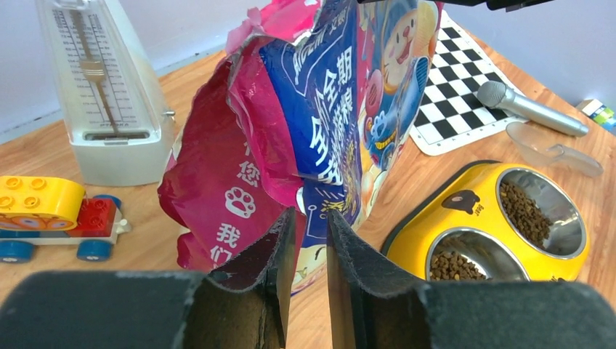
In this image, the depth of the bag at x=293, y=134 is roughly 11.9 cm.
Laterally, the bag lies away from the gripper tips by 0.6 cm to the left.
